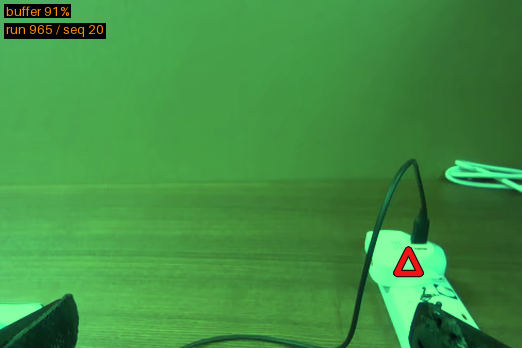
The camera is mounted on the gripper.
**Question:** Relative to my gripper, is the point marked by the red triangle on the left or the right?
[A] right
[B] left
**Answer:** A

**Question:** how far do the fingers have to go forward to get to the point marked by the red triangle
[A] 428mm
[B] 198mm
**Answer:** B

